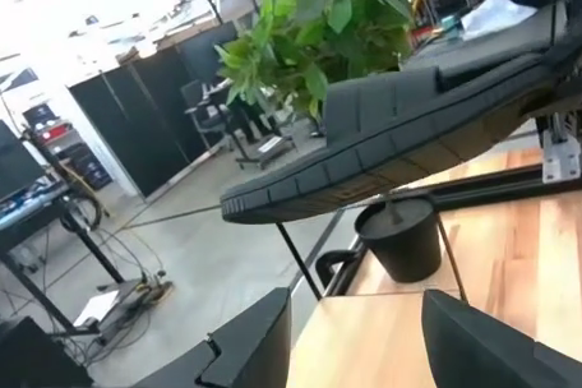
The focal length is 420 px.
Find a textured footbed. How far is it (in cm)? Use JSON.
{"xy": [409, 132], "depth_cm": 24.0}
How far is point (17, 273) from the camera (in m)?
2.572
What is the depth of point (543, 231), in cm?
56.7
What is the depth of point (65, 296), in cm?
345.8
